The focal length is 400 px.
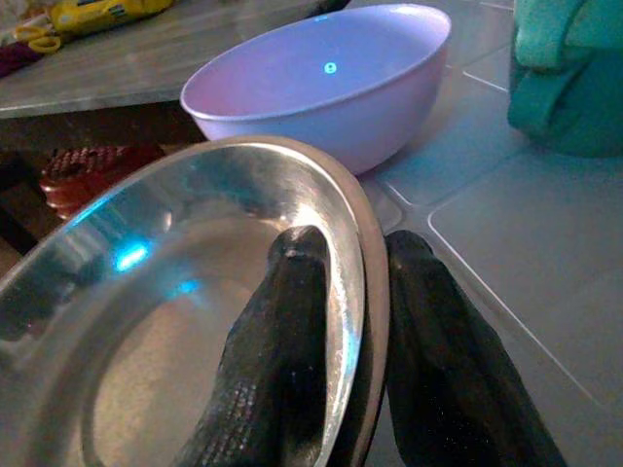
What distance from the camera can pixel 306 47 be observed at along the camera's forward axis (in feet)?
0.81

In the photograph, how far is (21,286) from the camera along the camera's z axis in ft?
0.54

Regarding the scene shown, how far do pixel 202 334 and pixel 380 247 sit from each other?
0.313 ft

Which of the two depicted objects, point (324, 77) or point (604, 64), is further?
point (324, 77)

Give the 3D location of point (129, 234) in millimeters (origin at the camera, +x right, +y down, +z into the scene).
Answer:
(-83, 2, 181)

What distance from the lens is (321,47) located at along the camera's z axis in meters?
0.24

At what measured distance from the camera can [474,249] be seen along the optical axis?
0.477 ft

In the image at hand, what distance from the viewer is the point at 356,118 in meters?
0.15

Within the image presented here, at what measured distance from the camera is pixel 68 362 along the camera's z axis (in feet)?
0.53

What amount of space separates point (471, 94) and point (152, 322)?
0.21 m

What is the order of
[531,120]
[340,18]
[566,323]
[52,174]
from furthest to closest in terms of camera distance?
[52,174], [340,18], [531,120], [566,323]

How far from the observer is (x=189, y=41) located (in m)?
0.53

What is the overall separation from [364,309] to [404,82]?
0.11 metres

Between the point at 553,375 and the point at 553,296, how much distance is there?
0.03 m

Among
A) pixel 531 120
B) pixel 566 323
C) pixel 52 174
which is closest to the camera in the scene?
pixel 566 323

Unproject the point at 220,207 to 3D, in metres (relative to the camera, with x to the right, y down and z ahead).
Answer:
(-0.039, -0.010, 0.170)

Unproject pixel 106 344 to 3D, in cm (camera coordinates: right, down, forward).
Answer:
(-8.6, 4.8, 16.5)

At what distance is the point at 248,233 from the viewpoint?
16.5cm

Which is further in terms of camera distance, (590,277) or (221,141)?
(221,141)

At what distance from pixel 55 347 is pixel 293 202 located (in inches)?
4.59

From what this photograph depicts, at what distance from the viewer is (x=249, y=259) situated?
0.16 m

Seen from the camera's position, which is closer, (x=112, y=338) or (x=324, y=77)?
(x=112, y=338)

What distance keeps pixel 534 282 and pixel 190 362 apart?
12.3cm
